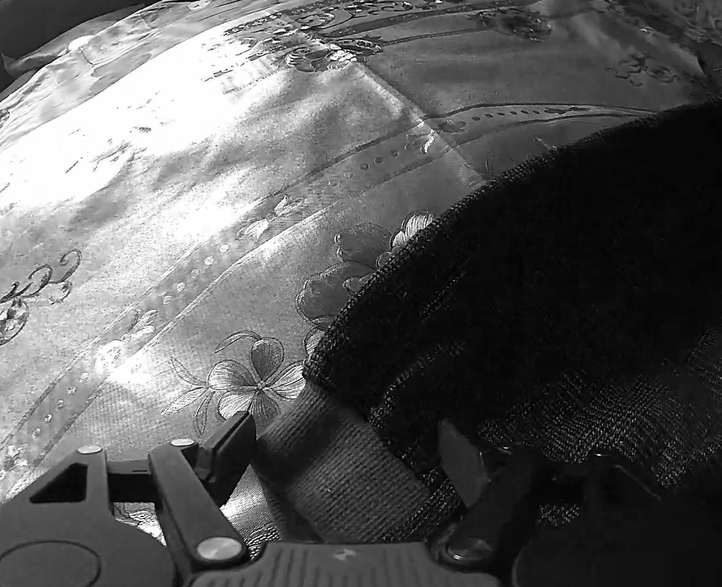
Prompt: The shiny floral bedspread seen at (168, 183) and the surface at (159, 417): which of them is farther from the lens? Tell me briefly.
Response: The shiny floral bedspread seen at (168, 183).

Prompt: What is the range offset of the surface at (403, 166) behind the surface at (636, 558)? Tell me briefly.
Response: 196 mm more distance.

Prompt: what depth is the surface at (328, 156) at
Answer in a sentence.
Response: The depth is 255 mm.

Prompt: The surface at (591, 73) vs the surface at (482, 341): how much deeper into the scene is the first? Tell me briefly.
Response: Just about 165 mm.

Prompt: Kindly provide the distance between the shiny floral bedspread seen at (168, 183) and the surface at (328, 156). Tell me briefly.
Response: Somewhere around 112 mm.

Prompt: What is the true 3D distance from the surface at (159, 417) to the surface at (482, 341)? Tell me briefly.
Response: approx 139 mm

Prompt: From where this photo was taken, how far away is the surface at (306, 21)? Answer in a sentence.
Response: I'd estimate 409 mm.

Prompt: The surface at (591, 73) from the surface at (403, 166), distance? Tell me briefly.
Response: Roughly 234 mm.

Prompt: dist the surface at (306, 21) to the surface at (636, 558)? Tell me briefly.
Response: Best guess: 514 mm.

